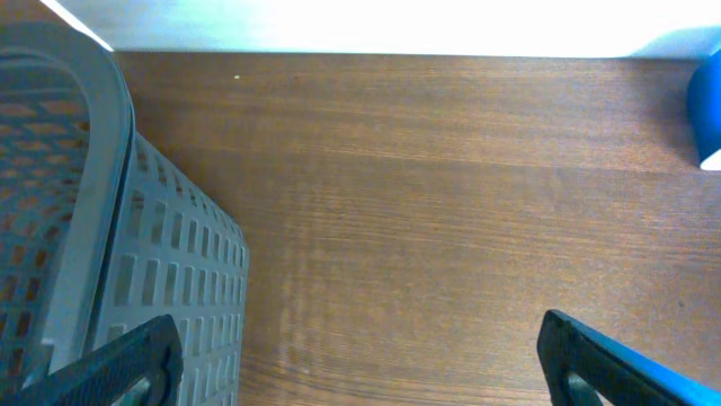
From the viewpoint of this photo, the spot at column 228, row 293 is 35.7 centimetres away.
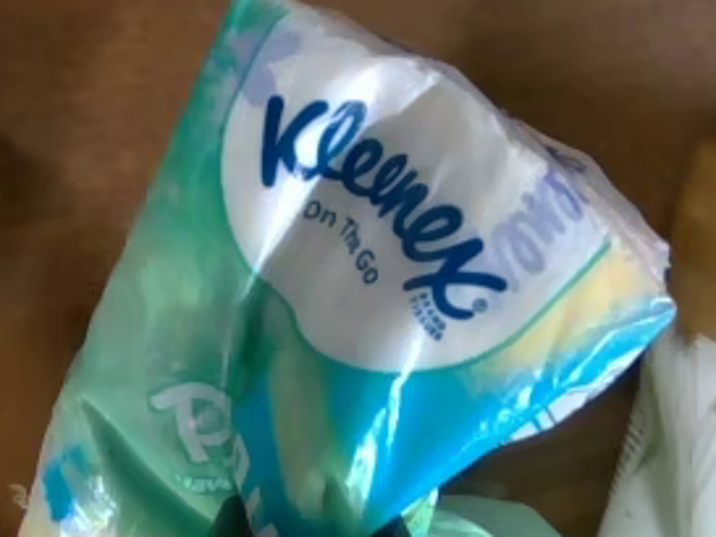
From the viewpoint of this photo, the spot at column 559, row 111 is 16.5 centimetres away.
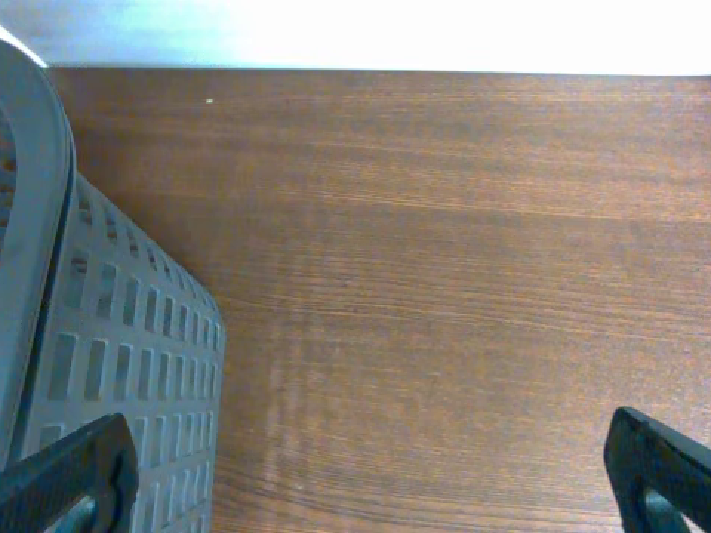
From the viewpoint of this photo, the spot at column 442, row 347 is 41.2 centimetres away.
